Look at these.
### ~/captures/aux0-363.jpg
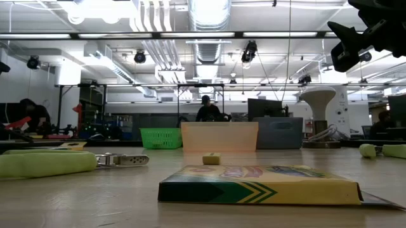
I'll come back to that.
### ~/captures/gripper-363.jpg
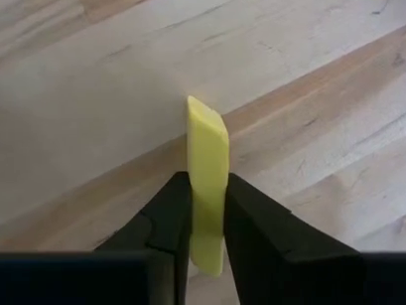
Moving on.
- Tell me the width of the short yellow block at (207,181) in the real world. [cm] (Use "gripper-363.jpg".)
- 1.0cm
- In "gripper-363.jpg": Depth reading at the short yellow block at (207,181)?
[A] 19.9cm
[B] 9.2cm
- B
